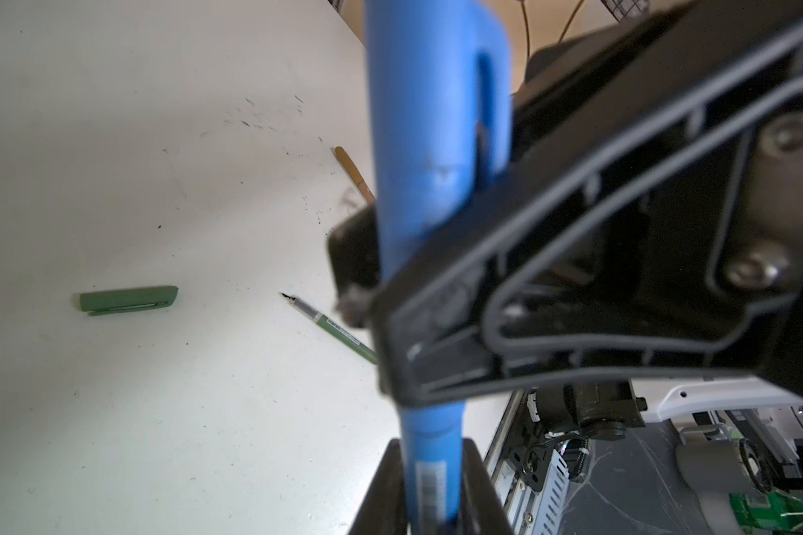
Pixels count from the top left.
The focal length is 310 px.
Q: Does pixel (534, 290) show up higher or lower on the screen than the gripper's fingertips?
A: higher
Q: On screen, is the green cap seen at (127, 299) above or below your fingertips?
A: above
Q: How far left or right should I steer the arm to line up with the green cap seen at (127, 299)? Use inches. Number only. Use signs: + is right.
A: -9.5
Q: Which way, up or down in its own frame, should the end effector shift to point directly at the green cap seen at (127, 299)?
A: down
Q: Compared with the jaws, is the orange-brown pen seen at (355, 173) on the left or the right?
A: left
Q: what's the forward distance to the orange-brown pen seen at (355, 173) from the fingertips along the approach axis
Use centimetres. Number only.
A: 39.9
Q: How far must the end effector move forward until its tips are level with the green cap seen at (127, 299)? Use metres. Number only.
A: 0.158
